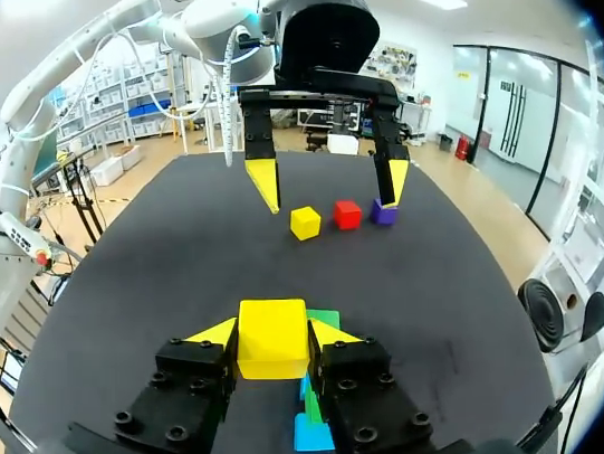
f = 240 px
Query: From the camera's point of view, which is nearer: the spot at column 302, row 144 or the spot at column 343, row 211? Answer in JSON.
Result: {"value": "spot at column 343, row 211"}
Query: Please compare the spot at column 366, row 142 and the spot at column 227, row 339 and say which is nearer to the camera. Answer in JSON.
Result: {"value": "spot at column 227, row 339"}
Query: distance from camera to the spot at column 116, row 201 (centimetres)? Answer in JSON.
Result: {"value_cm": 180.9}
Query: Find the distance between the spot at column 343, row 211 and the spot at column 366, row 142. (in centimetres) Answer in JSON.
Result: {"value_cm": 361.6}
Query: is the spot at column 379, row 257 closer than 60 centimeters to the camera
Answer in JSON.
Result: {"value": true}
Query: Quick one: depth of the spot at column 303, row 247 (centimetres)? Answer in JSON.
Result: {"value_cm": 31.1}
